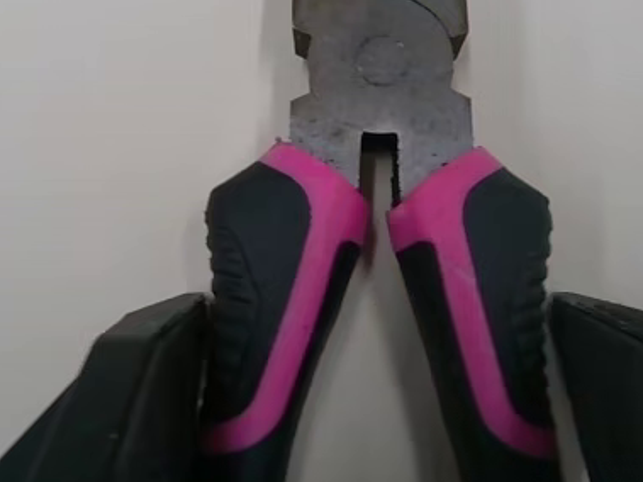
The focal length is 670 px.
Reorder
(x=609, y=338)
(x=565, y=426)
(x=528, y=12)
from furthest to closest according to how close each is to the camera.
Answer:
(x=528, y=12) > (x=565, y=426) > (x=609, y=338)

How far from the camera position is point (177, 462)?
8.5 cm

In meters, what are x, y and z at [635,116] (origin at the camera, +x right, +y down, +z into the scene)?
(0.055, -0.022, 0.119)

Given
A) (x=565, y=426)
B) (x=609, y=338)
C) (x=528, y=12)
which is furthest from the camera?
(x=528, y=12)

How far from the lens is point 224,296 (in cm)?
9.1

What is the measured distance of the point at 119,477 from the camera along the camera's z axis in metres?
0.062

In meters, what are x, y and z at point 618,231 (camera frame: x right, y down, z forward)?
(0.050, -0.001, 0.112)

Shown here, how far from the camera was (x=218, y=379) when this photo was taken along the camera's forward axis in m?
0.089

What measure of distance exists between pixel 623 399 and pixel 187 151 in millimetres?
80

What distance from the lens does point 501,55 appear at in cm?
12.3

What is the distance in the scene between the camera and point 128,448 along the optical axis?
65mm

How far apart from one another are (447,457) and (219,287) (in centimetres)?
4.4

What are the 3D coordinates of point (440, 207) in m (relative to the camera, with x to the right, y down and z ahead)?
(0.016, -0.004, 0.093)

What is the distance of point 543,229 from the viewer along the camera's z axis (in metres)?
0.093

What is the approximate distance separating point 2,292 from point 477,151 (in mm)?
81

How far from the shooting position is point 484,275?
89 mm

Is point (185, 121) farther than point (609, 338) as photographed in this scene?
Yes

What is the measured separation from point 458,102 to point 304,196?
0.092ft

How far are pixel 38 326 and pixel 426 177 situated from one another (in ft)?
0.224

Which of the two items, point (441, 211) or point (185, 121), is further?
point (185, 121)

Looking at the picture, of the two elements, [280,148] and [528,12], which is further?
[528,12]

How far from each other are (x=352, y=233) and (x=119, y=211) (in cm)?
4.5

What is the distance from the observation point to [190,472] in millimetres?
86
